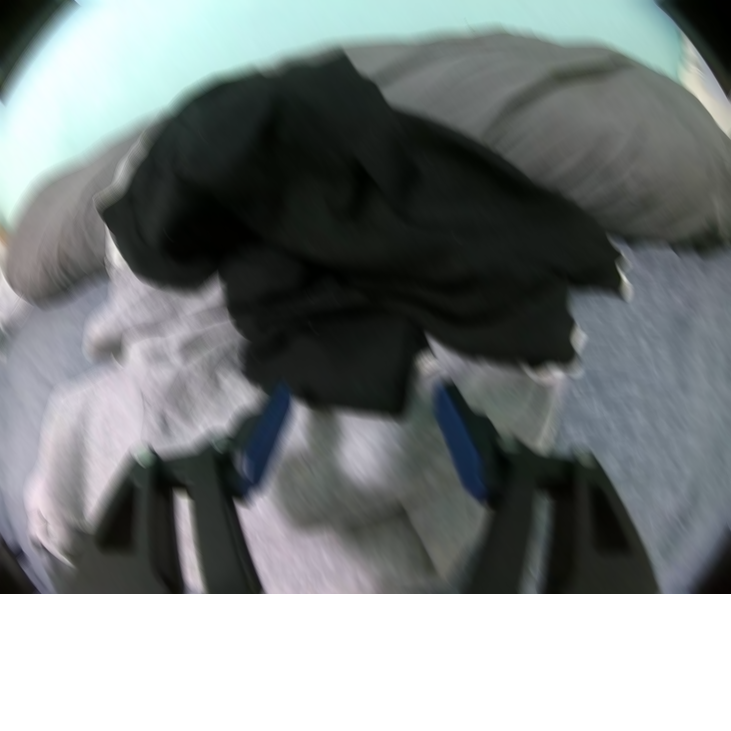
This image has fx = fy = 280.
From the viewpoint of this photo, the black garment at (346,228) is 13.1 cm away.
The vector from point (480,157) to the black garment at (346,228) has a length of 10.2 cm.
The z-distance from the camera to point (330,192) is 12.7 cm.
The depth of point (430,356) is 14.6 cm.
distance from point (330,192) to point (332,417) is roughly 11.2 cm
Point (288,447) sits 12.8 cm from the camera.
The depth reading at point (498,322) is 14.6 cm.
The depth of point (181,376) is 14.5 cm.
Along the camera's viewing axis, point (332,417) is 13.5 cm out.
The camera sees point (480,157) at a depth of 14.8 cm.
